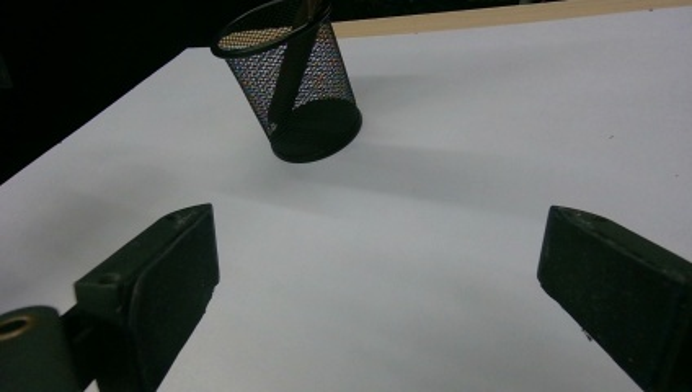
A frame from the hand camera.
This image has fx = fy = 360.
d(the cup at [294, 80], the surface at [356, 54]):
18.0 centimetres
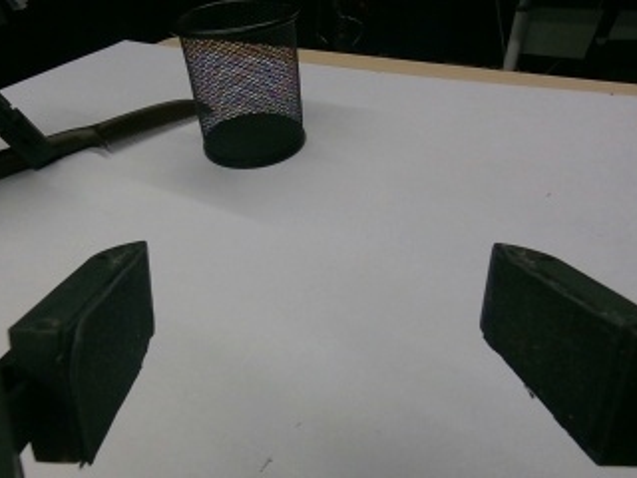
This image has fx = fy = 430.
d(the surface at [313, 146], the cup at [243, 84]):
8.0 centimetres
